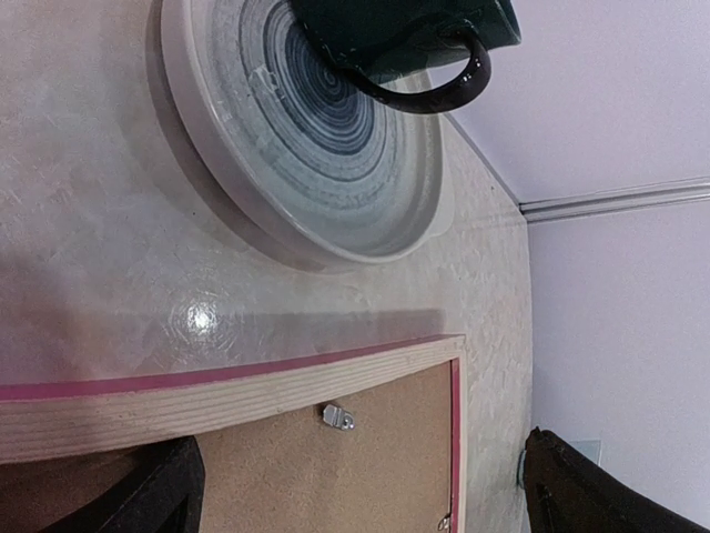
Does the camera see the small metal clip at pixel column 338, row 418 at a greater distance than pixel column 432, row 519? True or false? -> False.
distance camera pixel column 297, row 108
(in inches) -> 6.0 inches.
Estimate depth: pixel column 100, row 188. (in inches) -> 3.7 inches.
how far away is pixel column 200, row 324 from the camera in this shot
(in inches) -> 4.7 inches.
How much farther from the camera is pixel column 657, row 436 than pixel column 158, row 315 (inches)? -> 13.7 inches.
